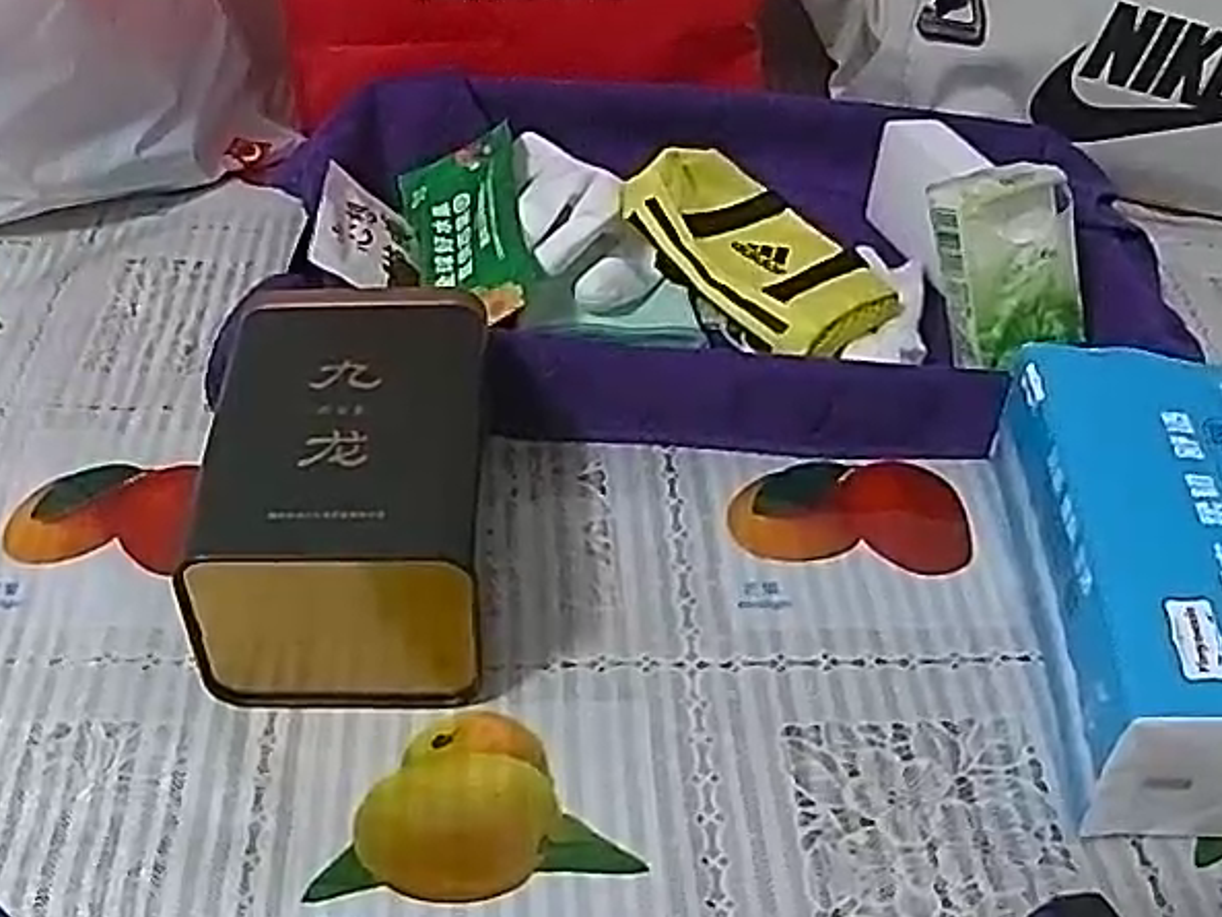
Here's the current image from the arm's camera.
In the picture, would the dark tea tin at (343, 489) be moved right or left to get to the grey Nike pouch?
right

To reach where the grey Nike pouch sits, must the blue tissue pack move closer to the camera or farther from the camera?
farther

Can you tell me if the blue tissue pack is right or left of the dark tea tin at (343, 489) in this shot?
right

